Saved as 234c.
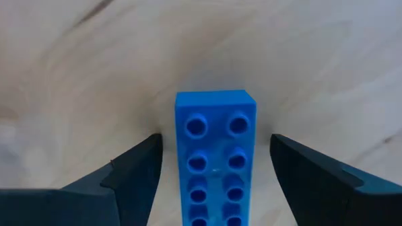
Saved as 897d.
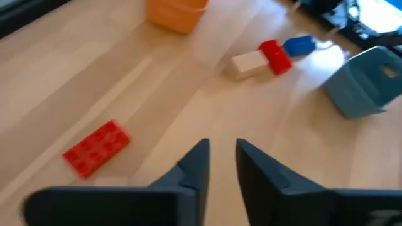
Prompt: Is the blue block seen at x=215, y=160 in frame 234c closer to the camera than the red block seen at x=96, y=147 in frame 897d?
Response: yes

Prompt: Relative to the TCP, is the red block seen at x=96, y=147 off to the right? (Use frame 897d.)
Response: no

